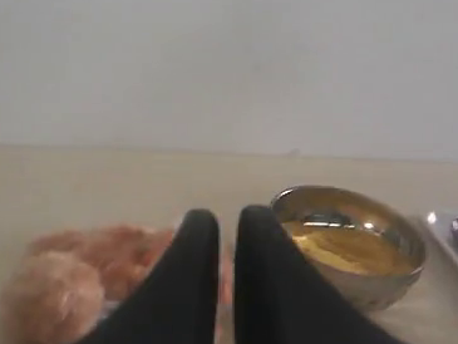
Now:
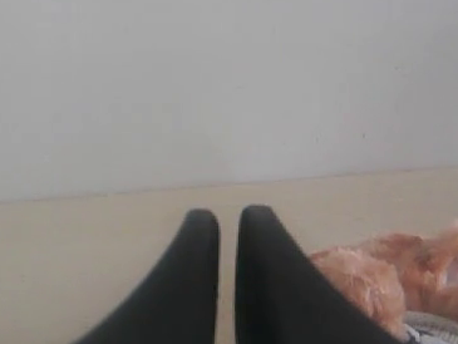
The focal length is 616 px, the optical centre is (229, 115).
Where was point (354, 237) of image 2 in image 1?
[97, 216]
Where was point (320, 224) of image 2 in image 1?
[67, 200]
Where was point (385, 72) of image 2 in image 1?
[154, 60]
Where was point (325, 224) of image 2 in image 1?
[72, 200]
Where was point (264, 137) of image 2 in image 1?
[24, 106]
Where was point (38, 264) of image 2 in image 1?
out of view
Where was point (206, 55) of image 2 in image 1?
out of view
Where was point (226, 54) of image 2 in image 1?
out of view
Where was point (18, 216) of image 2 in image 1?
out of view
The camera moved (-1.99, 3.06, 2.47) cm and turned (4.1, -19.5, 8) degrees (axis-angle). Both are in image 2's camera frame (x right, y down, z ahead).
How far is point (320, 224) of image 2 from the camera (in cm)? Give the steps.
Match in image 1: (67, 200)
Lens distortion: small
Corrected for the turn = (67, 200) rotated by (-4.1, 19.5, -8) degrees = (295, 250)
Disparity in y = 250 - 224 = 26 px
Pixels from centre = 250 - 115 = 135 px
Depth = (focal length * move down - pixels from centre * move ahead) / disparity = (616 * 3.06 - 135 * 2.47) / 26 = (1884.96 - 333.45) / 26 = 1551.51 / 26 = 59.7 cm
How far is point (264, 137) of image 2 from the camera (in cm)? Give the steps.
Match in image 1: (24, 106)
Lens distortion: small
Corrected for the turn = (24, 106) rotated by (-4.1, 19.5, -8) degrees = (244, 163)
Disparity in y = 163 - 137 = 26 px
Pixels from centre = 163 - 115 = 48 px
Depth = (focal length * move down - pixels from centre * move ahead) / disparity = (616 * 3.06 - 48 * 2.47) / 26 = (1884.96 - 118.56) / 26 = 1766.4 / 26 = 67.9 cm
